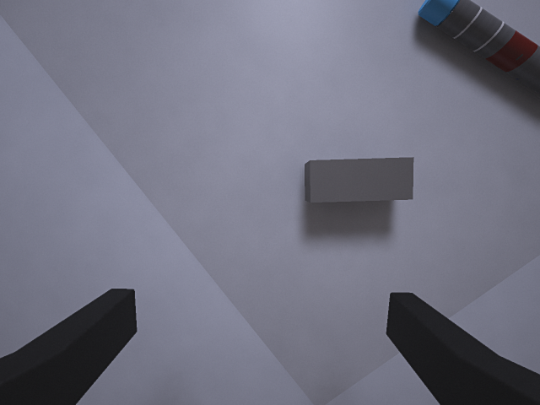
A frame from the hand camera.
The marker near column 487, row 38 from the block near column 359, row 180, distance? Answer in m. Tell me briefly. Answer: Around 0.106m.
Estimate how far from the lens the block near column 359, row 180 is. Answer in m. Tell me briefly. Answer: Roughly 0.114m from the viewpoint.
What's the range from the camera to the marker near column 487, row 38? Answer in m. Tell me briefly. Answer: It's about 0.115m away.
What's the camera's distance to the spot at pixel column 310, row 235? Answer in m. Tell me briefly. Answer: It's roughly 0.135m from the lens.
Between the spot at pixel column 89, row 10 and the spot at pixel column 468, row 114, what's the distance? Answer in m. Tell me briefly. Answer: My estimate is 0.241m.
